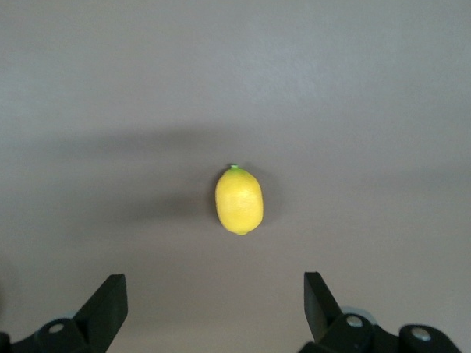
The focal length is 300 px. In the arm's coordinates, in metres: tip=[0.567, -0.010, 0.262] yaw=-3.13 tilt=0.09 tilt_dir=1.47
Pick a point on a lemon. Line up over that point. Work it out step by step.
Lemon: at (238, 191)
Where the gripper would land: (227, 178)
Gap right in the image ≈ 0.014 m
Gap up in the image ≈ -0.014 m
Image right, in the arm's axes = (cos(yaw), sin(yaw)) = (cos(-3.13), sin(-3.13)) = (-1.000, -0.012)
Image up, in the arm's axes = (-sin(yaw), cos(yaw)) = (0.012, -1.000)
Move = gap right × image right + gap up × image up = 0.014 × (-1.000, -0.012) + (-0.014) × (0.012, -1.000) = (-0.014, 0.014) m
New position = tip + move = (0.567, -0.010) + (-0.014, 0.014) = (0.553, 0.004) m
Distance to move = √((-0.014)² + 0.014²) = 0.01980 m
Lined up before the move (within 0.02 m)? 0.01980 < 0.02, so yes
